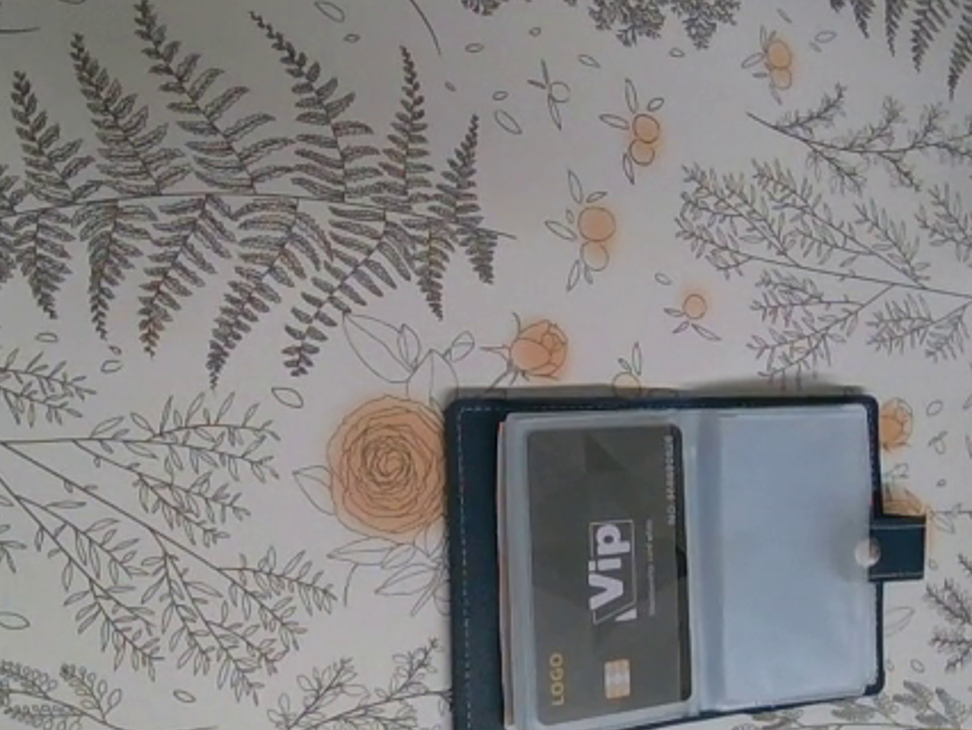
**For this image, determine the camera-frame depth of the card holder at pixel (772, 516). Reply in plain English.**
From where the picture was taken, the card holder at pixel (772, 516) is about 28.1 centimetres away.

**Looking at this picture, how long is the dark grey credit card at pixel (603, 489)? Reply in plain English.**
The longest measurement of the dark grey credit card at pixel (603, 489) is around 8.5 centimetres.

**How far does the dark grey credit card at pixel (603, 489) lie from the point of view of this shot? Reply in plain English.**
The z-distance from the camera to the dark grey credit card at pixel (603, 489) is 26.4 centimetres.

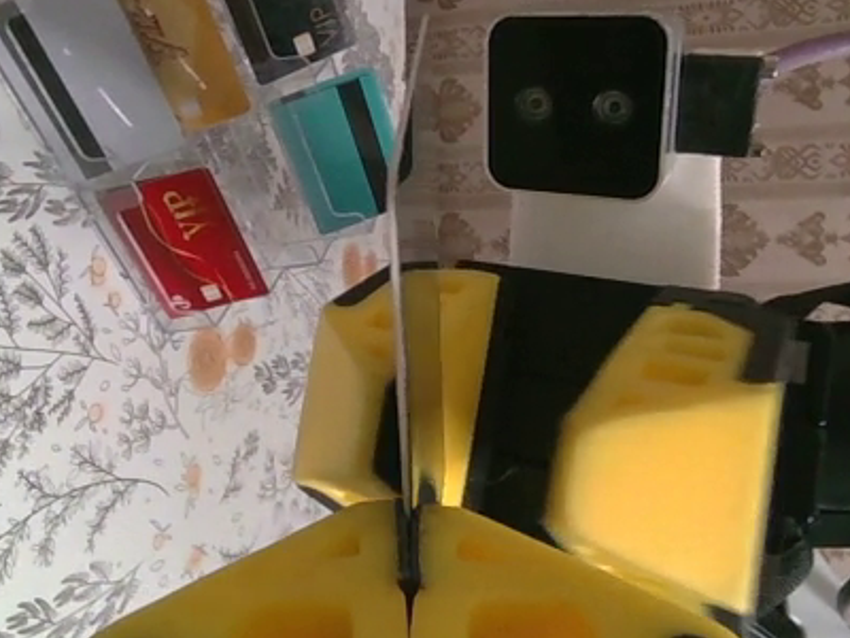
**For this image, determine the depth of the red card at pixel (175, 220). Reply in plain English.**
From where the picture was taken, the red card at pixel (175, 220) is about 40.3 centimetres away.

